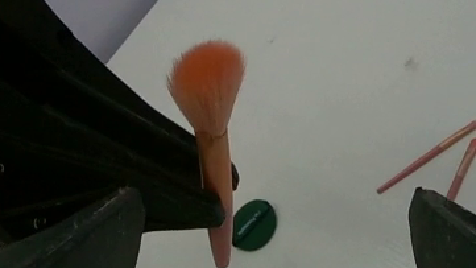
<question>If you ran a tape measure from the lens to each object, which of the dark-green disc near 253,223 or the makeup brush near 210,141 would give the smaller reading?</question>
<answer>The makeup brush.</answer>
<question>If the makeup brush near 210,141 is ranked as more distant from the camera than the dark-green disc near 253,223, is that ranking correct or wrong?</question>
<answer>Wrong.</answer>
